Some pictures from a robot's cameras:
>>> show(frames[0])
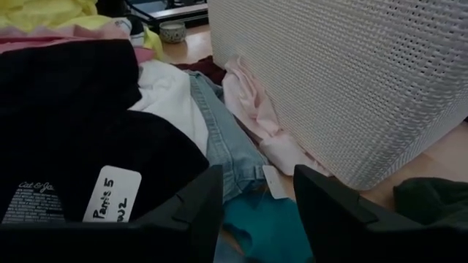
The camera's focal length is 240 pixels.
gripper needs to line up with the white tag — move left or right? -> left
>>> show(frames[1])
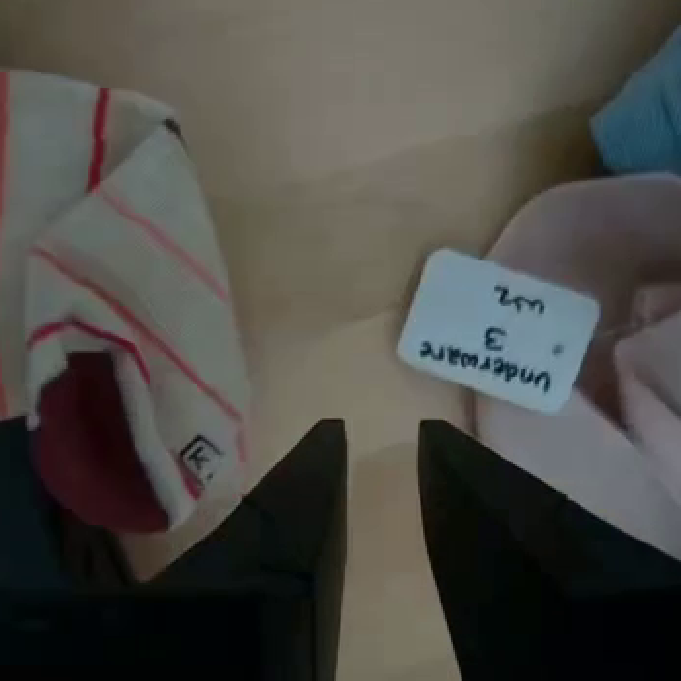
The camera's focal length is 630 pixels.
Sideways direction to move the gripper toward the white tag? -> right
